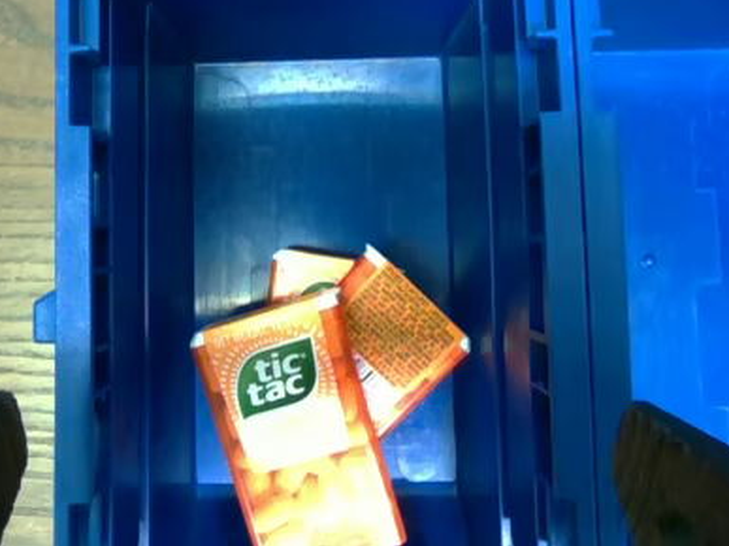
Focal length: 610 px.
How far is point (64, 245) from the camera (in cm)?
11.5
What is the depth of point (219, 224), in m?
0.193
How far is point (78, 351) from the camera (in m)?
0.113
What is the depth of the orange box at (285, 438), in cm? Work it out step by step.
Actual size ≈ 3.6 cm
Edge pixels: (226, 455), (367, 416)
Apparent size = sqrt((367 - 226)^2 + (455 - 416)^2) = 146 px
Depth = focal length * actual size / apparent size = 610 * 3.6 / 146 = 15.0 cm
